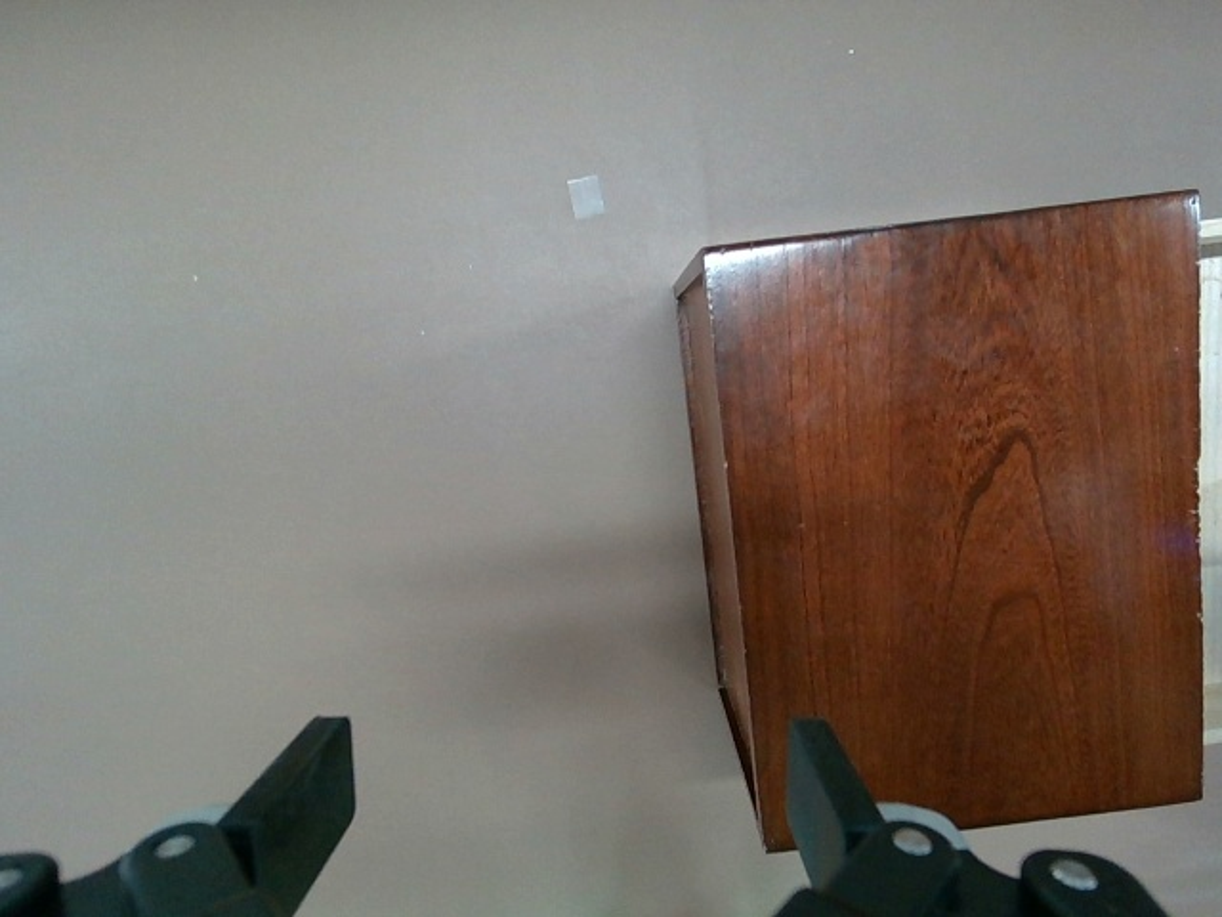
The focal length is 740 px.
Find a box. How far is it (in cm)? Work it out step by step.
Location: (955, 518)
Opposite edges: (932, 223), (999, 823)
Apparent size = √((999 − 932)² + (823 − 223)²) = 604 px
True size ≈ 34.0 cm
Depth = focal length × true size / apparent size = 740 × 34.0 / 604 = 41.7 cm
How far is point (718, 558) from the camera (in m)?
0.504
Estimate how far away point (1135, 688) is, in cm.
41.5
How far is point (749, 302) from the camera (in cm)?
38.3
